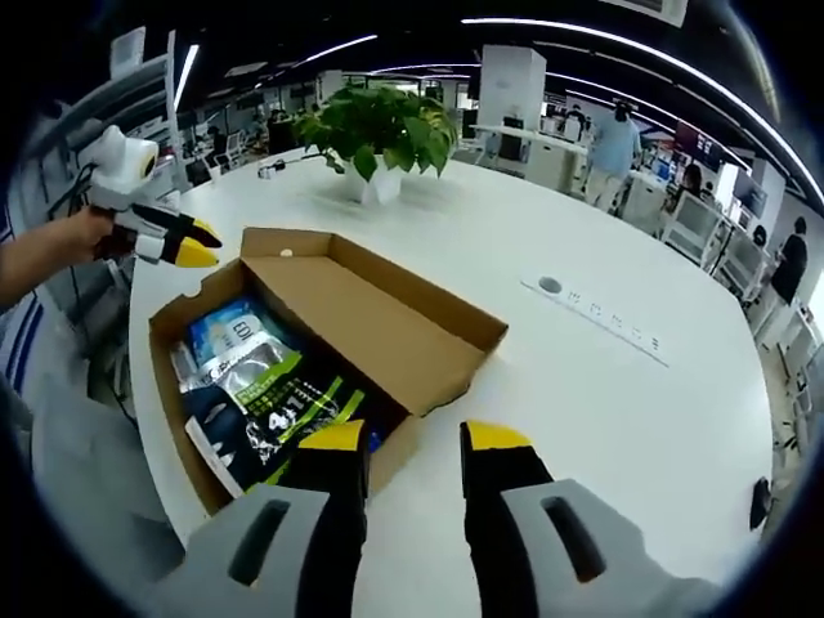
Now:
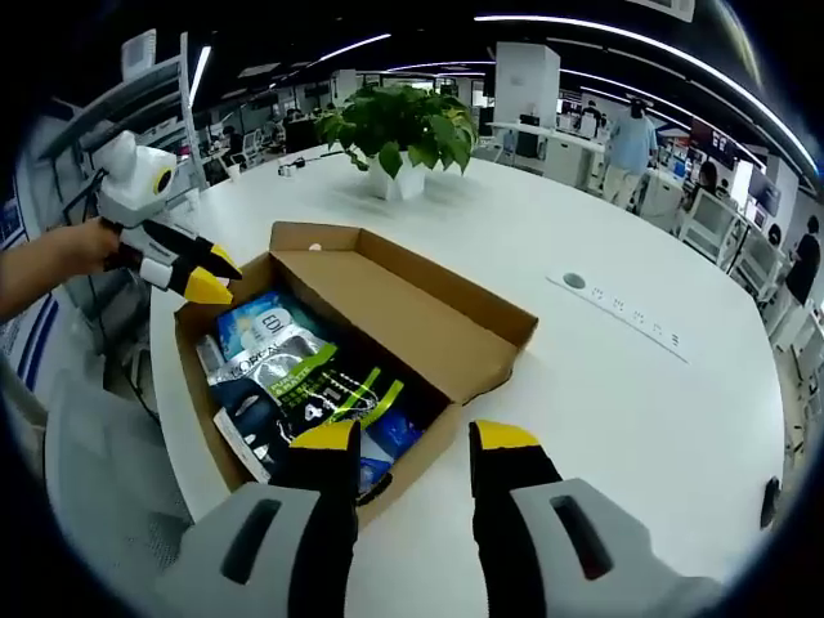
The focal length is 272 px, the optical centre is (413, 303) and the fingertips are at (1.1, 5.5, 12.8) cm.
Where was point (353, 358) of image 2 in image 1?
[316, 367]
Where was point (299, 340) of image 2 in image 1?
[266, 348]
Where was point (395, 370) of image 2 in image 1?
[356, 380]
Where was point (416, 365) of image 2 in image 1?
[375, 375]
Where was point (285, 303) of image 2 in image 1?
[255, 309]
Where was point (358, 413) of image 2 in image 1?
[320, 423]
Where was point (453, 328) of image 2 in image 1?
[421, 336]
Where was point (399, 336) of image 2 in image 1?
[361, 345]
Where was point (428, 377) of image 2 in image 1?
[386, 389]
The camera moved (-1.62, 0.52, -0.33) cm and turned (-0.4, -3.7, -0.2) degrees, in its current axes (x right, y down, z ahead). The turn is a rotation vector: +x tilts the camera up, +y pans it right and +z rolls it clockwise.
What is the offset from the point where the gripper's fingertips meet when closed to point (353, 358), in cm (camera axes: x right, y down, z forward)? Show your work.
In image 1: (316, 367)
Lens distortion: too large to triangulate
Depth by eye ≈ 22.6 cm
Right of the camera ≈ -5.2 cm
Down from the camera ≈ 4.7 cm
Offset = (right, down, depth) − fingertips = (-5.2, 4.7, 22.6) − (1.1, 5.5, 12.8) = (-6.3, -0.8, 9.8) cm
Between the fingers? no
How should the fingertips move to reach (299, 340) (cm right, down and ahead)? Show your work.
In image 1: (266, 348)
Lens distortion: too large to triangulate
Depth by eye ≈ 25.4 cm
Right of the camera ≈ -11.5 cm
Down from the camera ≈ 3.7 cm
Offset = (right, down, depth) − fingertips = (-11.5, 3.7, 25.4) − (1.1, 5.5, 12.8) = (-12.6, -1.8, 12.6) cm
Between the fingers? no
